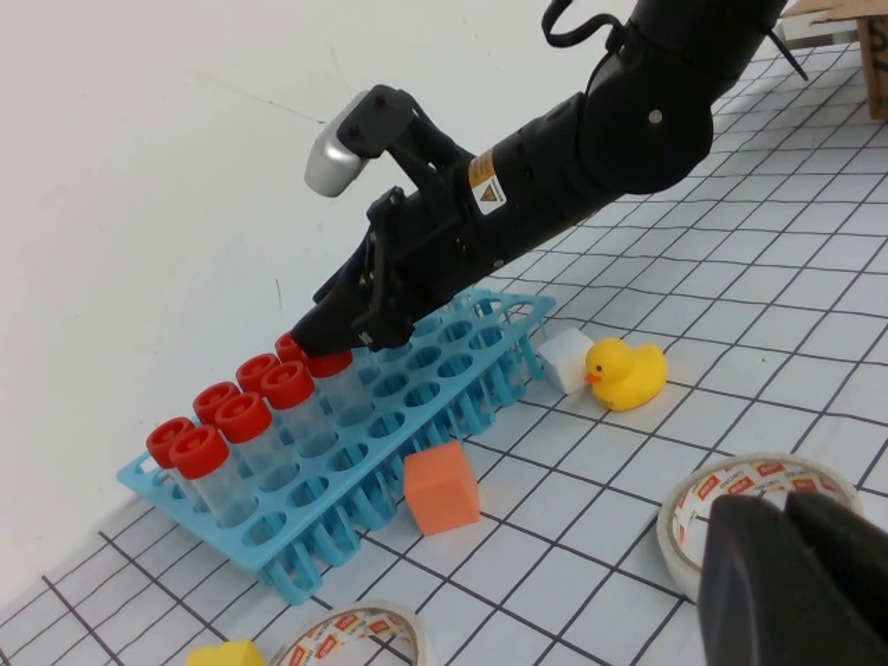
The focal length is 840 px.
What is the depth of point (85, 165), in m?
0.593
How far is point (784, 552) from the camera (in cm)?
9.3
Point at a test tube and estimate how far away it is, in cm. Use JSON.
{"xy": [201, 457], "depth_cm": 46.1}
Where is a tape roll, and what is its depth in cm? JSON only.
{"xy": [772, 475], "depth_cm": 41.7}
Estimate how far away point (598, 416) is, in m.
0.531
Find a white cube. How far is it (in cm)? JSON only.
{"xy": [562, 353], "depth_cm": 55.9}
